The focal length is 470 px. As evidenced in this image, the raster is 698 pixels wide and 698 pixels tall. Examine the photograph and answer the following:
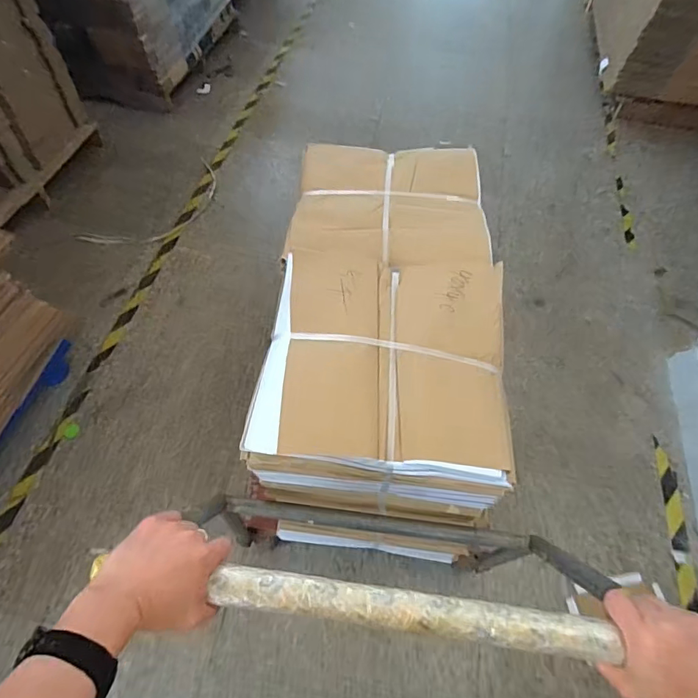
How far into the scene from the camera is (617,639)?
42.9 cm

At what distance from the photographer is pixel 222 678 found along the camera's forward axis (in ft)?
3.555

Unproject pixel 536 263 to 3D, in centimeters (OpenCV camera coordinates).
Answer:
(77.0, -35.0, 191.7)

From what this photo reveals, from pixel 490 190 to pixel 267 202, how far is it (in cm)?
103.0

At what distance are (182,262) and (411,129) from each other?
53.58 inches

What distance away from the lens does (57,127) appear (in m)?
1.928

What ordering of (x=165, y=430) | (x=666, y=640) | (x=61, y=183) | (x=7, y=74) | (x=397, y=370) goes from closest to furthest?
(x=666, y=640)
(x=397, y=370)
(x=165, y=430)
(x=7, y=74)
(x=61, y=183)

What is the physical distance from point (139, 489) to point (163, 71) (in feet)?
6.558

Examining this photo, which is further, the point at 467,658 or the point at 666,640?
the point at 467,658

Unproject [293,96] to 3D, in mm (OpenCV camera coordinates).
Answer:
(-296, -1338, 2470)

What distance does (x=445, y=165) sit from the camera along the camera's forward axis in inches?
42.65

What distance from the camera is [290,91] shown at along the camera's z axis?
250.1cm

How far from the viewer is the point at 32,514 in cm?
125.0

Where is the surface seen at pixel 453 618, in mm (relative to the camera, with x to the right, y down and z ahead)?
(97, 250, 433)

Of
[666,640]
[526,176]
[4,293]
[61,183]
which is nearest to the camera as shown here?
[666,640]

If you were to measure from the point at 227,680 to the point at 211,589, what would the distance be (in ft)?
2.806

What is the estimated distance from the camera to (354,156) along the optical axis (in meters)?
1.186

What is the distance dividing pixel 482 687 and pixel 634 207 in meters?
2.045

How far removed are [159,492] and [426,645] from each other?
0.809 meters

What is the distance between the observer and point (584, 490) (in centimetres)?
141.0

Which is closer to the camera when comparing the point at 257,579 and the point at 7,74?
the point at 257,579

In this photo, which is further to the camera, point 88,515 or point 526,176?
point 526,176

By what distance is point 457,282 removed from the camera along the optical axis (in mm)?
844
